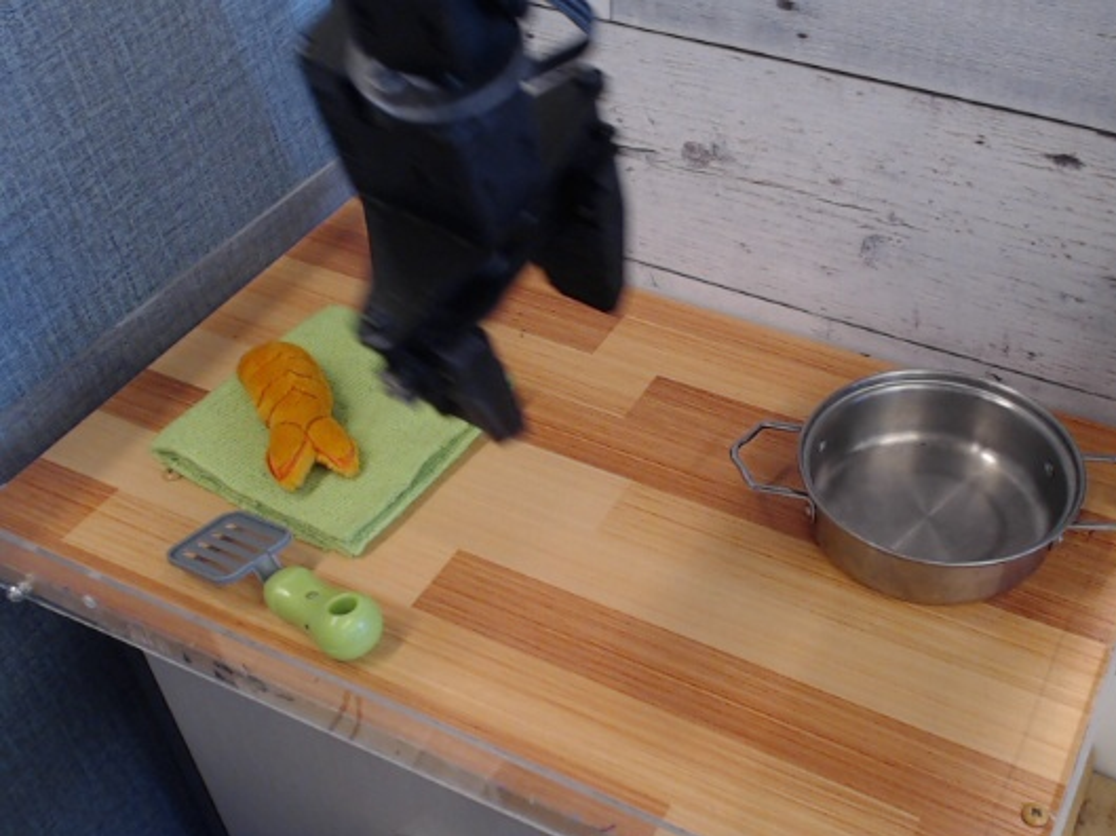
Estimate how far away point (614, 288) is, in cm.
38.4
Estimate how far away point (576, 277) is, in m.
0.389
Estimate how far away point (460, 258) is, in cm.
31.9
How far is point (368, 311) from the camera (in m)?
0.313
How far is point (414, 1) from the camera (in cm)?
26.5
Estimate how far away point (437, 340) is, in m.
0.325
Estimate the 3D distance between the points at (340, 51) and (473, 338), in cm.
7.4
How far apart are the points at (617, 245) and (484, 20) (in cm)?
10.1
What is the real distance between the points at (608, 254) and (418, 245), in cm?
6.5
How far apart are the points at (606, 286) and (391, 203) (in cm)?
7.6
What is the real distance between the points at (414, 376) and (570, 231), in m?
0.076
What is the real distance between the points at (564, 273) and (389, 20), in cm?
12.6
